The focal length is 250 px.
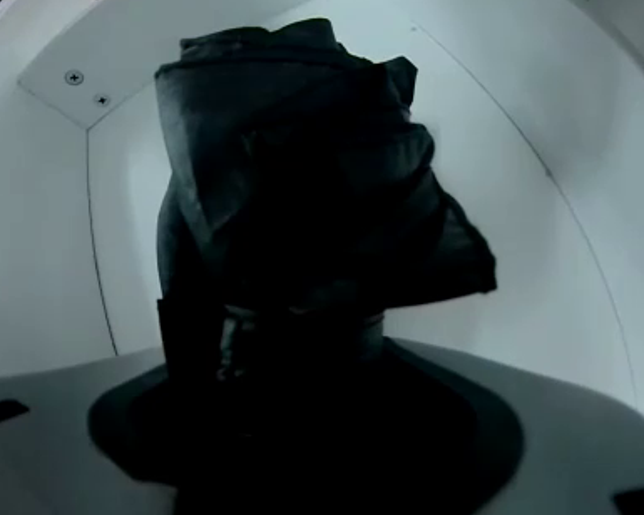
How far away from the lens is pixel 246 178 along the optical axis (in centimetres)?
7.5

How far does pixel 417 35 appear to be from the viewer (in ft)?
0.435

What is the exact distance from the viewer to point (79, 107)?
0.135 metres

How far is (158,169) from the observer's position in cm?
14.3

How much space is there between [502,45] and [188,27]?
214mm

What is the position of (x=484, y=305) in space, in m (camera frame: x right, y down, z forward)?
(0.080, 0.025, 0.116)

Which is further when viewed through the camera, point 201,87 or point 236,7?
point 236,7

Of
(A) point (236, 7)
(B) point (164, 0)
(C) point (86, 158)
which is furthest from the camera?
(C) point (86, 158)

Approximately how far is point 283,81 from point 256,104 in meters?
0.013

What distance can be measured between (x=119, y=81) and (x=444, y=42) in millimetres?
249

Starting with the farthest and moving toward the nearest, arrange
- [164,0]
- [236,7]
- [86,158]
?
[86,158], [236,7], [164,0]

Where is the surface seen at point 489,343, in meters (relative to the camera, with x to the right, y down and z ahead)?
(0.083, 0.045, 0.115)

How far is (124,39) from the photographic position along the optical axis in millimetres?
109

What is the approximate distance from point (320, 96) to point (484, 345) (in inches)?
5.26

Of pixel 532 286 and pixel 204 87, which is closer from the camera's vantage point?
pixel 204 87

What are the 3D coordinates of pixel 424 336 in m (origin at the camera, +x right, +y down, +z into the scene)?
(0.049, 0.039, 0.119)

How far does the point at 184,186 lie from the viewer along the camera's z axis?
77 millimetres

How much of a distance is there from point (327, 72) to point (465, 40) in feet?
0.392

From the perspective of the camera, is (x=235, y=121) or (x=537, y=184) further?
(x=537, y=184)

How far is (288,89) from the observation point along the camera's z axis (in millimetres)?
72

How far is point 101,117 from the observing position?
6.11 inches

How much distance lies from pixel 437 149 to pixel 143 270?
0.188 m

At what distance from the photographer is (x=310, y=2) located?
0.474ft
